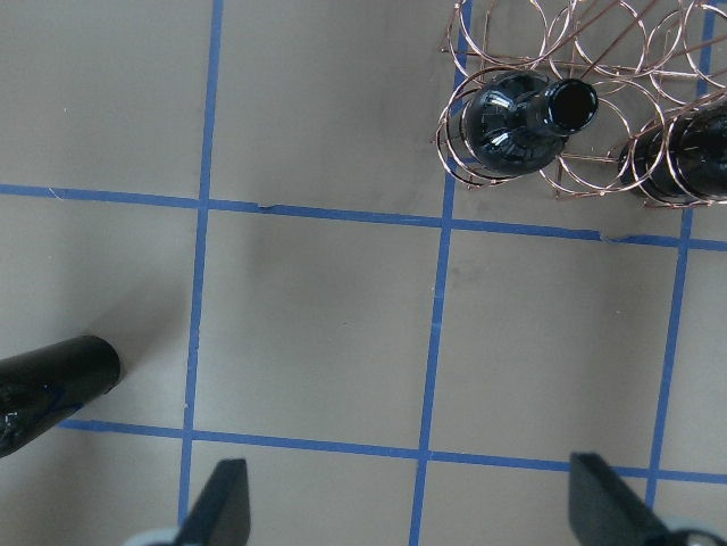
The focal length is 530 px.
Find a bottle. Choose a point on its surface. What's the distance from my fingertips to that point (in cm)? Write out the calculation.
Where the fingertips would meet: at (404, 463), depth ≈ 16.0 cm
Bottle: at (516, 124), depth ≈ 34.0 cm
Forward = object depth - fingertip depth = 34.0 - 16.0 = 18.0 cm
Right of the fingertips ≈ 8.5 cm
Down from the fingertips ≈ -15.3 cm
Straight-line distance = √(forward² + right² + down²) = √(18.0² + 8.5² + (-15.3)²) = 25.1 cm
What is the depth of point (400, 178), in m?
0.525
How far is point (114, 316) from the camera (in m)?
0.541
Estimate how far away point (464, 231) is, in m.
0.528
